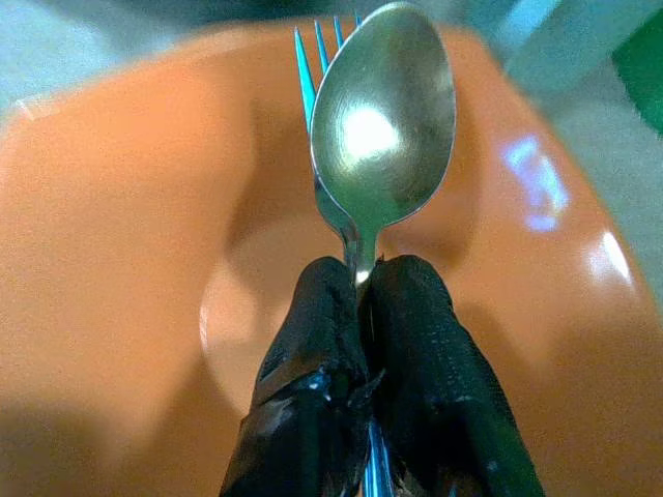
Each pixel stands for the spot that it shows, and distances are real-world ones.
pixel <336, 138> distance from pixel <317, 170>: 1.0 centimetres
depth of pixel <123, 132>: 14.8 centimetres
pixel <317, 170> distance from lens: 11.5 centimetres
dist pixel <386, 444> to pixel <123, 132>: 13.6 centimetres
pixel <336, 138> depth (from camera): 11.5 centimetres
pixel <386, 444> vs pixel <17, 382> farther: pixel <17, 382>
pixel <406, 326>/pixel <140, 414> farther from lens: pixel <140, 414>
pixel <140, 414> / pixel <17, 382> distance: 3.8 centimetres
